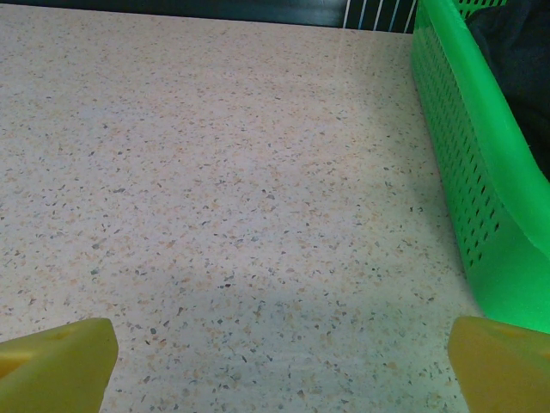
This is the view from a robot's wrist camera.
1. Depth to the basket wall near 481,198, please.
16.6 centimeters
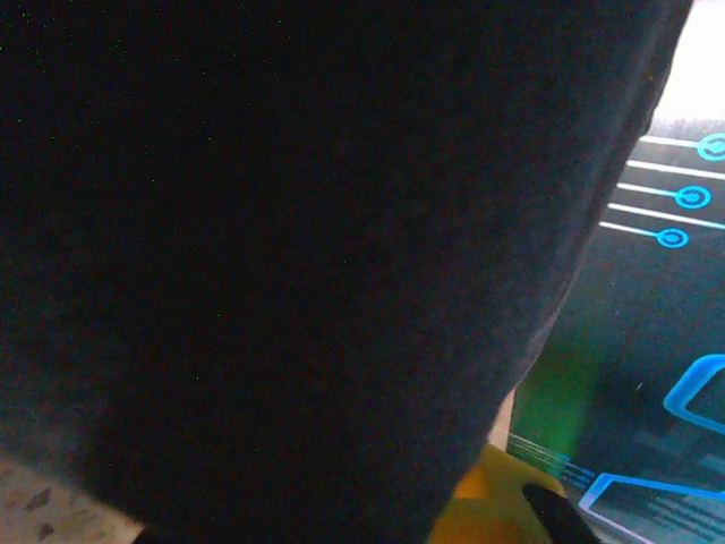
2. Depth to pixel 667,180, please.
26.8 centimeters
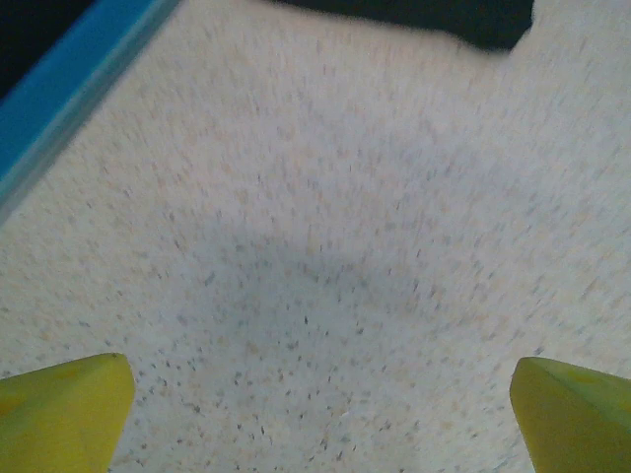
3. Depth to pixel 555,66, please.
27.7 centimeters
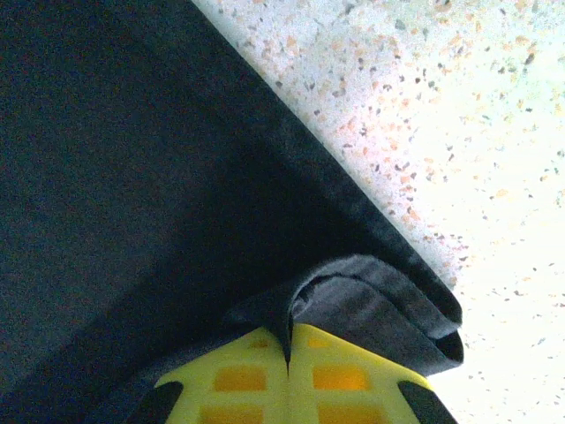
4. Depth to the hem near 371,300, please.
13.8 centimeters
